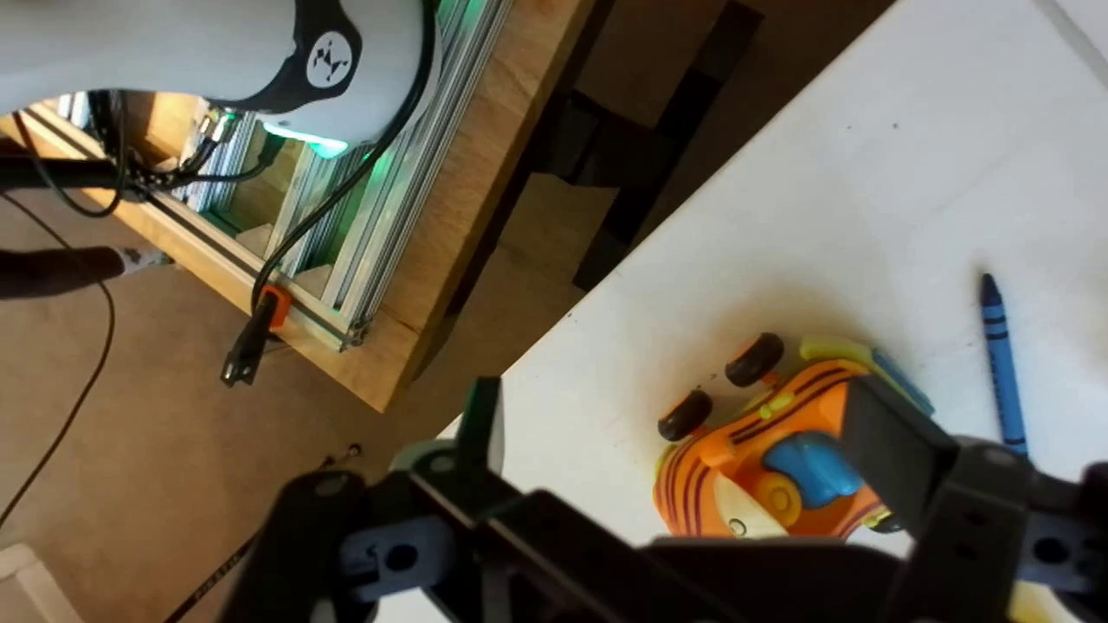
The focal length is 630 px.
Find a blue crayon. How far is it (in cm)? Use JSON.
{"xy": [1004, 368], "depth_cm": 25.8}
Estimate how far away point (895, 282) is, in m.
0.269
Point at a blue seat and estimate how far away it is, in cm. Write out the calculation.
Pixel: (812, 469)
Edge pixels: (790, 436), (831, 501)
Size in pixels = √((831 - 790)² + (501 - 436)²) = 77 px
Physical size ≈ 3.0 cm
Depth = focal length × physical size / size in pixels = 630 × 3.0 / 77 = 24.5 cm
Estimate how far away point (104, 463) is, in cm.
191.0
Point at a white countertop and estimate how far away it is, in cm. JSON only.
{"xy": [883, 199], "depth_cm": 26.4}
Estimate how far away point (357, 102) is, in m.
0.443
